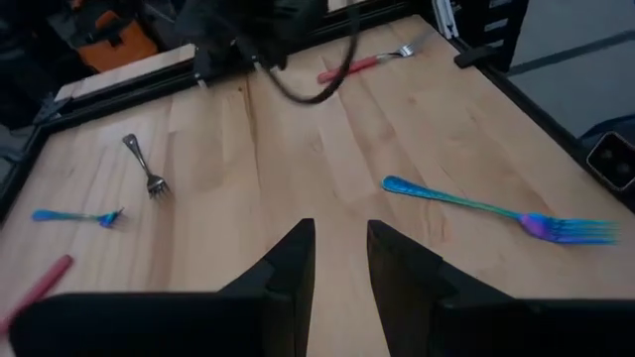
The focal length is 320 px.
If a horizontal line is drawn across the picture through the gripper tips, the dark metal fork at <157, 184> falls above it.
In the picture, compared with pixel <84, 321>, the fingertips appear higher.
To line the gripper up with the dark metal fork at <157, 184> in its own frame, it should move 23 centimetres to the left and 10 centimetres down.
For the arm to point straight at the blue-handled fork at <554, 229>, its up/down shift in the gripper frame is 8 centimetres down.
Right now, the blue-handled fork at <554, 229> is 27 centimetres from the gripper tips.
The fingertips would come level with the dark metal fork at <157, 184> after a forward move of 31 centimetres.
